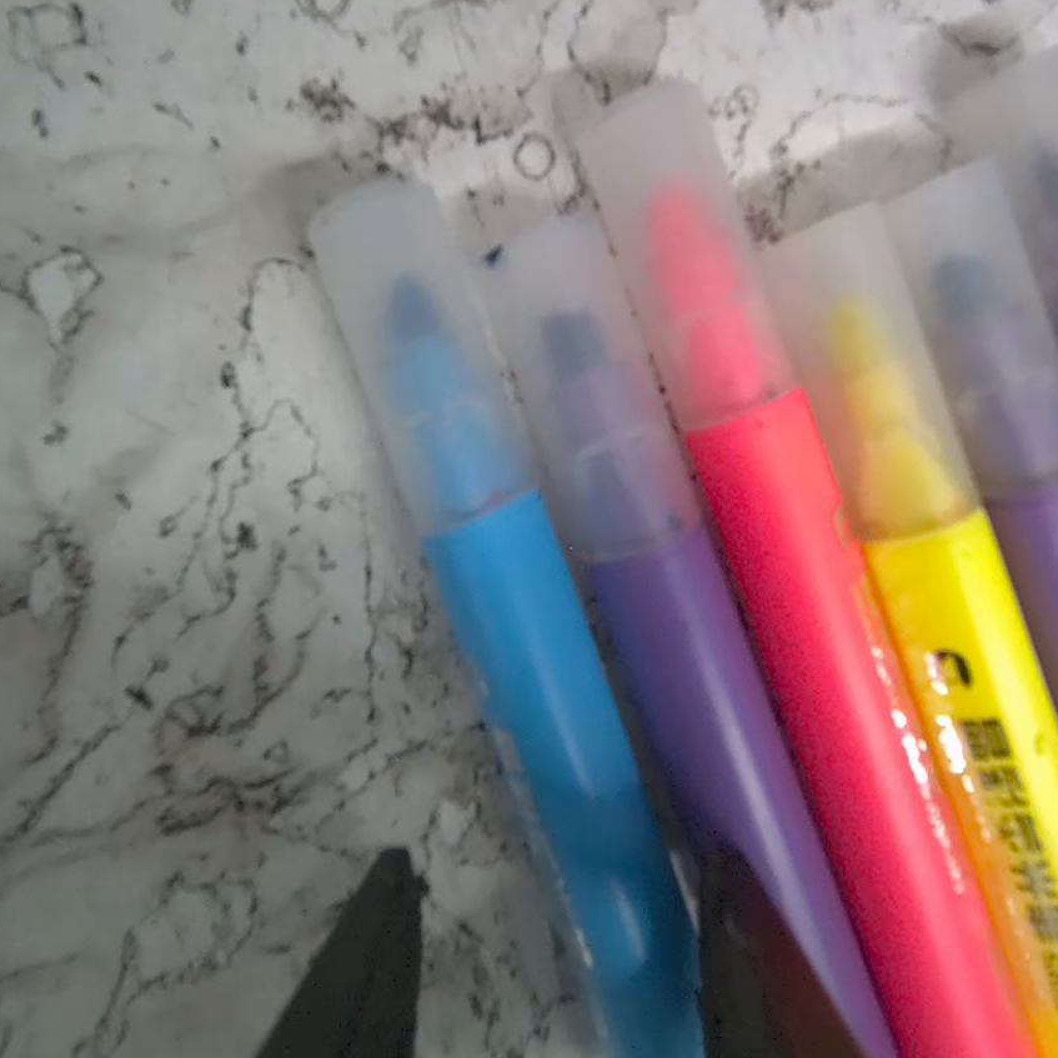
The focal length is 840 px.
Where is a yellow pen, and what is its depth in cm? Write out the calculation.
Location: (942, 577)
Opposite edges: (923, 713), (1041, 672)
Span in the image = √((1041 − 923)² + (713 − 672)²) = 125 px
Real span ≈ 1.4 cm
Depth = focal length × real span ÷ span in the image = 840 × 1.4 ÷ 125 = 9.4 cm
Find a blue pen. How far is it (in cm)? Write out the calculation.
Location: (501, 536)
Opposite edges: (479, 688), (594, 645)
Span in the image = √((594 − 479)² + (688 − 645)²) = 123 px
Real span ≈ 1.4 cm
Depth = focal length × real span ÷ span in the image = 840 × 1.4 ÷ 123 = 9.6 cm
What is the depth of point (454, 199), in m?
0.10
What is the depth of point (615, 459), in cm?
10.2
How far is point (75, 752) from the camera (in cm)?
10.1
